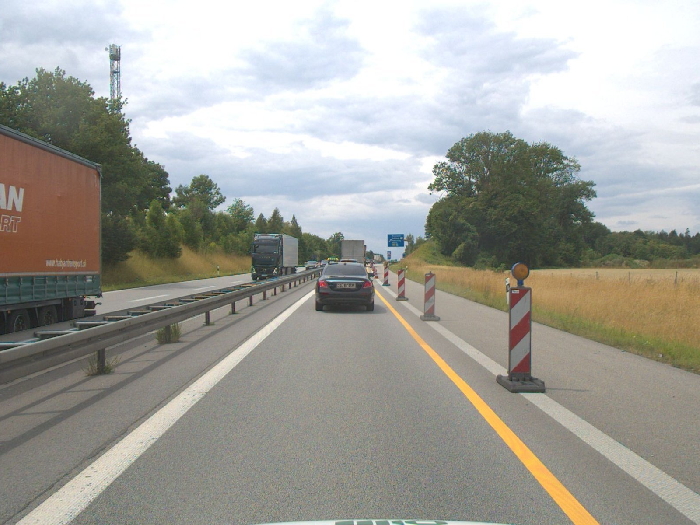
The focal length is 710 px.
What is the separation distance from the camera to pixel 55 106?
1770 inches

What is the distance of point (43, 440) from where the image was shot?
629cm

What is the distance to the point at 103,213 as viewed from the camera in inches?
707

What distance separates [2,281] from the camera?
1276 cm

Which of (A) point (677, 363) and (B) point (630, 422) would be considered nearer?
(B) point (630, 422)

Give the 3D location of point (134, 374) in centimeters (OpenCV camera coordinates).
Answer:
(-307, 152, 1009)

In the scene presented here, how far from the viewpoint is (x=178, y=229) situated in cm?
7317

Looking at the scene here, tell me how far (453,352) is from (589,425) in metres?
5.37

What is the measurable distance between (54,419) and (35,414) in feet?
1.93

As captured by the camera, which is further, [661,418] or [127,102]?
[127,102]

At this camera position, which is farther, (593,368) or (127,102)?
(127,102)

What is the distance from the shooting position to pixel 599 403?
779 cm

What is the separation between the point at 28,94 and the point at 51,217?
1391 inches

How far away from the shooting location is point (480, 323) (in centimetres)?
1784

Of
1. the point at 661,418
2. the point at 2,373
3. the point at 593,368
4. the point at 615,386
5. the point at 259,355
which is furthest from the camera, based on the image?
the point at 259,355

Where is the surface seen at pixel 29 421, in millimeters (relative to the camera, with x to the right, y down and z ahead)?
(-3299, 1556, 7310)

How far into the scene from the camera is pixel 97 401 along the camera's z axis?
814 centimetres

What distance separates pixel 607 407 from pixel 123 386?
19.5 ft

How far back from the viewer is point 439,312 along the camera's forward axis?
21.2 metres

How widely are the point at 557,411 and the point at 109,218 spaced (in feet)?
45.7

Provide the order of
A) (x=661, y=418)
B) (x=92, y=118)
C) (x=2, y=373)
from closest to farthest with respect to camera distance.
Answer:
1. (x=2, y=373)
2. (x=661, y=418)
3. (x=92, y=118)

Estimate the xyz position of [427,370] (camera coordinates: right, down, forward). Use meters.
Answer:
(1.10, 1.46, 9.98)

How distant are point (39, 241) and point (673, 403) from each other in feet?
39.3
